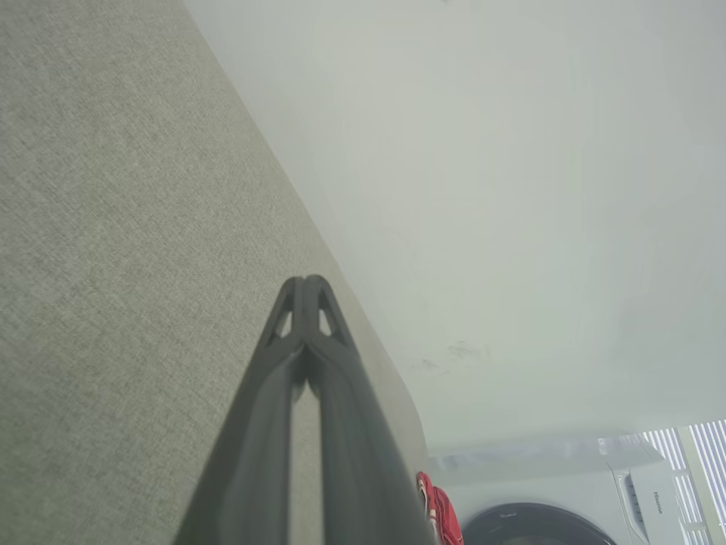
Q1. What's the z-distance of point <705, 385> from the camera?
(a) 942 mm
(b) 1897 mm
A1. (a) 942 mm

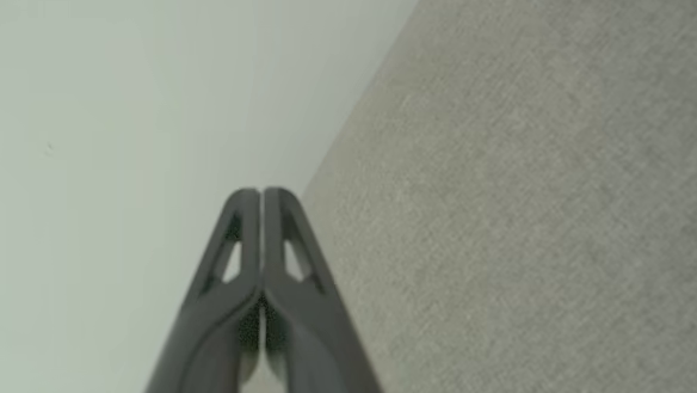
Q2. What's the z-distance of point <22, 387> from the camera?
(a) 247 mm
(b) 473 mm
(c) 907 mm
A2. (c) 907 mm

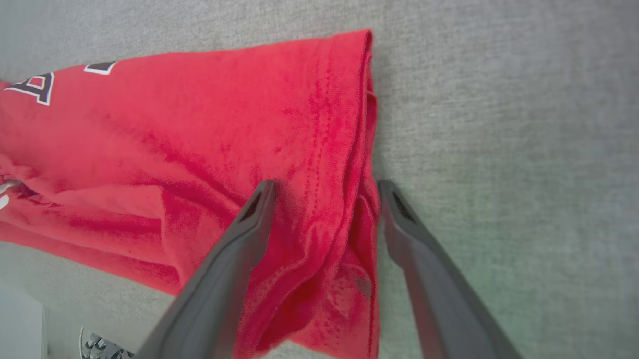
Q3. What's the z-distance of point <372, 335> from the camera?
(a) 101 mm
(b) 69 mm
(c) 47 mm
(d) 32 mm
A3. (a) 101 mm

